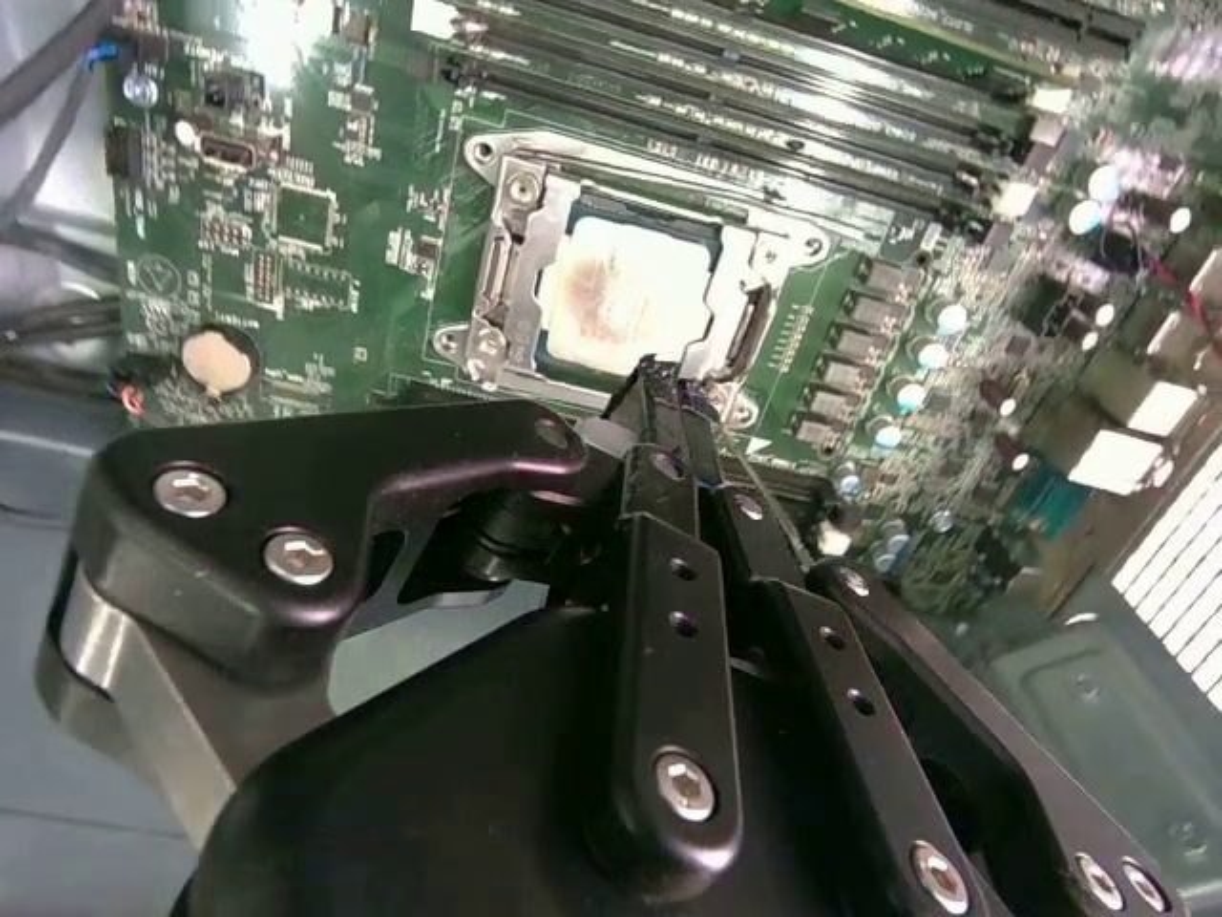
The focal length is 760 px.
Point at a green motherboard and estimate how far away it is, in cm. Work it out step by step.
Location: (884, 214)
Endpoints: (125, 307), (1180, 307)
Apparent size = 1180 - 125 = 1055 px
Physical size: about 30.2 cm
Depth = focal length * physical size / apparent size = 760 * 30.2 / 1055 = 21.8 cm
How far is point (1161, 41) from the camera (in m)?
0.186
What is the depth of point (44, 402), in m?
0.251
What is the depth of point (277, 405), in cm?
23.9
